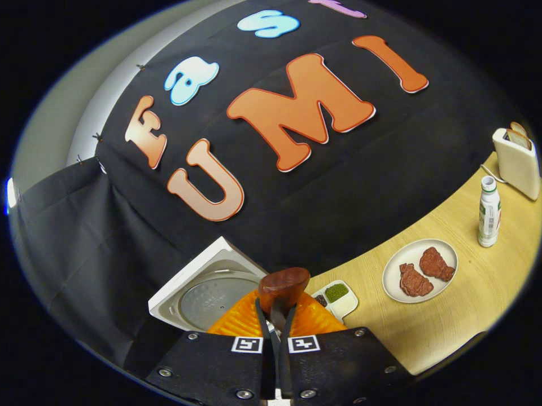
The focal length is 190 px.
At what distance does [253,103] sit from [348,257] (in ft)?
2.433

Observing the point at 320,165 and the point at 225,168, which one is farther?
the point at 225,168

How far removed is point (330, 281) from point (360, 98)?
2.258 ft

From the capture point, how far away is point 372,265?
0.477 meters

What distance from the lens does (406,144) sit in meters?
0.444

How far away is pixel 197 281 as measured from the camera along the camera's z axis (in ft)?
0.746

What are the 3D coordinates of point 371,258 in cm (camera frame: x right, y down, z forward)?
(33.0, 20.5, 50.4)

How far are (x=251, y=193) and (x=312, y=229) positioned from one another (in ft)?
0.875

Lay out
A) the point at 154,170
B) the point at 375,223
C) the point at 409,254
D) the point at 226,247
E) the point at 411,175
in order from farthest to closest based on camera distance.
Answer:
the point at 154,170 → the point at 375,223 → the point at 411,175 → the point at 409,254 → the point at 226,247

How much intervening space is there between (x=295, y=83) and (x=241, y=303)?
598 millimetres

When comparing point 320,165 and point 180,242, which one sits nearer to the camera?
point 320,165

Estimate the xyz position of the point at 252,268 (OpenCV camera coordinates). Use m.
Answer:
(-0.028, 0.112, 0.258)

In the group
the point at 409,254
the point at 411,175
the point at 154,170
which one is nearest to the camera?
the point at 409,254

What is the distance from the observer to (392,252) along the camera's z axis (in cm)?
45.4

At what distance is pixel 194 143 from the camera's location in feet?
1.932

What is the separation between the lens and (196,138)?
1.900ft

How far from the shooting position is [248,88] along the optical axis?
46.9 centimetres

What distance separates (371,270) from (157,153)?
0.946 meters

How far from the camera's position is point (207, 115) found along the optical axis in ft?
1.751

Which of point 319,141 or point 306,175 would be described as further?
point 306,175

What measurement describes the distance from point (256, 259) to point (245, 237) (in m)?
0.144

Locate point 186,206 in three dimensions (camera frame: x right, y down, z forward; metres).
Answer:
(-0.366, 0.017, 0.729)

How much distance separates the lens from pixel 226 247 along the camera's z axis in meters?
0.240
